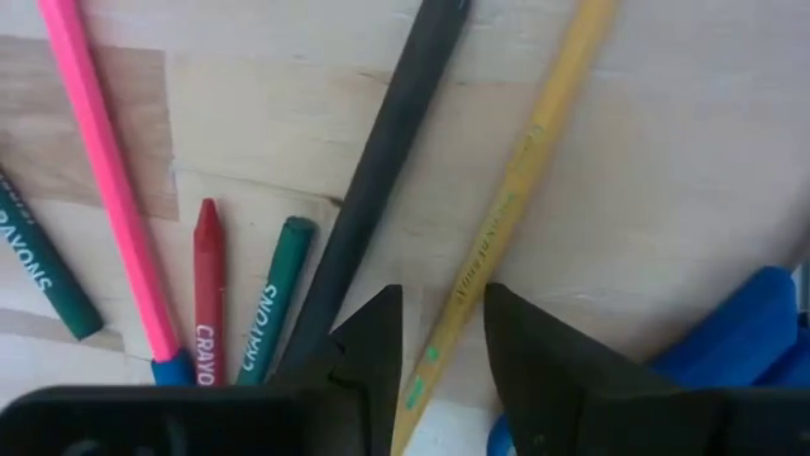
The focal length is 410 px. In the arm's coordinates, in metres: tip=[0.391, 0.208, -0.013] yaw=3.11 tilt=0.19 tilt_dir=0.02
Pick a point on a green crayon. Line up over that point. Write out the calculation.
Green crayon: at (268, 328)
Going straight down, the gripper lands at: (446, 297)
Error right in the picture ≈ -0.049 m
Error up in the picture ≈ -0.012 m
Picture right, in the arm's axes = (cos(yaw), sin(yaw)) = (cos(3.11), sin(3.11)) = (-1.000, 0.032)
Picture up, in the arm's axes = (-sin(yaw), cos(yaw)) = (-0.032, -1.000)
Move = error right × picture right + error up × picture up = -0.049 × (-1.000, 0.032) + (-0.012) × (-0.032, -1.000) = (0.049, 0.010) m
Goal = tip + move = (0.391, 0.208) + (0.049, 0.010) = (0.440, 0.218) m
Distance to move = √(0.049² + 0.010²) = 0.050 m
Lined up before the move (within 0.02 m)? 0.050 ≥ 0.02, so no
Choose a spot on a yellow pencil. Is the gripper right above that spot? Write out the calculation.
Yellow pencil: at (506, 221)
Going straight down, the gripper lands at: (446, 297)
Error right in the picture ≈ 0.014 m
Error up in the picture ≈ 0.023 m
Picture right, in the arm's axes = (cos(yaw), sin(yaw)) = (cos(3.11), sin(3.11)) = (-1.000, 0.032)
Picture up, in the arm's axes = (-sin(yaw), cos(yaw)) = (-0.032, -1.000)
Move = error right × picture right + error up × picture up = 0.014 × (-1.000, 0.032) + 0.023 × (-0.032, -1.000) = (-0.015, -0.023) m
Goal = tip + move = (0.391, 0.208) + (-0.015, -0.023) = (0.376, 0.185) m
Distance to move = √((-0.015)² + (-0.023)²) = 0.027 m
Lined up (within 0.02 m)? 0.027 ≥ 0.02, so no
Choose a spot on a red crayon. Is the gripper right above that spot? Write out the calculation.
Red crayon: at (209, 304)
Going straight down, the gripper lands at: (446, 297)
Error right in the picture ≈ -0.069 m
Error up in the picture ≈ -0.007 m
Picture right, in the arm's axes = (cos(yaw), sin(yaw)) = (cos(3.11), sin(3.11)) = (-1.000, 0.032)
Picture up, in the arm's axes = (-sin(yaw), cos(yaw)) = (-0.032, -1.000)
Move = error right × picture right + error up × picture up = -0.069 × (-1.000, 0.032) + (-0.007) × (-0.032, -1.000) = (0.069, 0.005) m
Goal = tip + move = (0.391, 0.208) + (0.069, 0.005) = (0.460, 0.213) m
Distance to move = √(0.069² + 0.005²) = 0.069 m
Lined up (within 0.02 m)? 0.069 ≥ 0.02, so no
